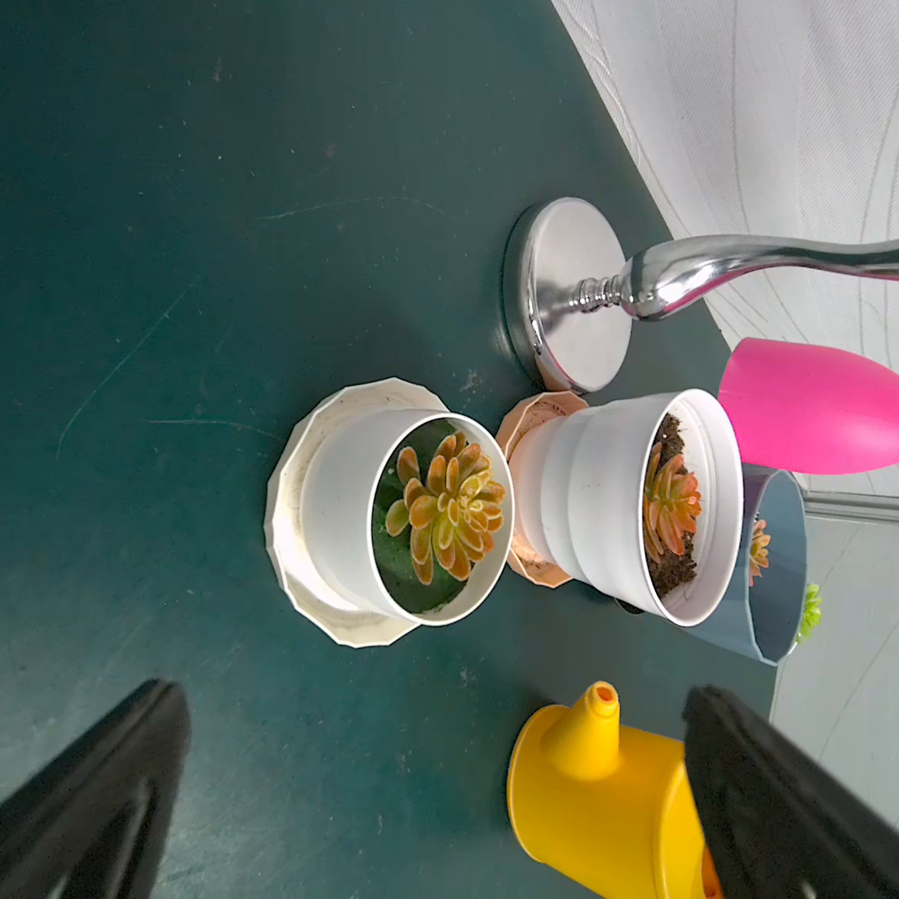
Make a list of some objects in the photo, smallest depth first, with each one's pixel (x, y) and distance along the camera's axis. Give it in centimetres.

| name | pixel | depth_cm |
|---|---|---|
| succulent plant | [452, 511] | 22.5 |
| white plant pot | [339, 485] | 23.1 |
| white plastic saucer | [310, 594] | 25.8 |
| white plant pot | [578, 477] | 30.3 |
| succulent plant | [671, 509] | 31.0 |
| yellow watering can | [604, 804] | 31.8 |
| terracotta saucer | [535, 411] | 39.0 |
| blue-gray plant pot | [761, 621] | 42.7 |

